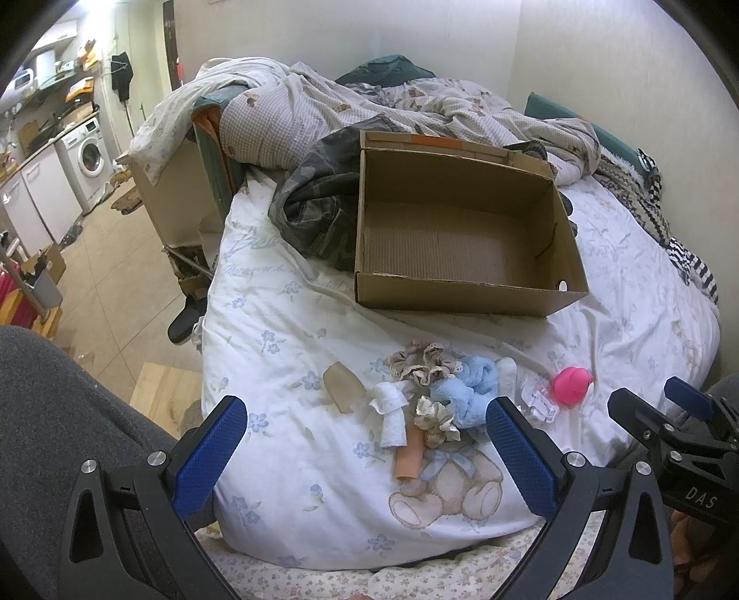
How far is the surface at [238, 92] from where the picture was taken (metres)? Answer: 0.443 metres.
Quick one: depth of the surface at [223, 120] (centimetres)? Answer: Its depth is about 42.0 centimetres.
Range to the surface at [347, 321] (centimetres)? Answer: Depth: 33.4 centimetres.
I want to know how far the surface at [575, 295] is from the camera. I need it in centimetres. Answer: 27.2 centimetres.
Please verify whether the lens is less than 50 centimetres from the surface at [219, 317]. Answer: Yes.
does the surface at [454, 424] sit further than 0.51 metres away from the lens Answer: No.
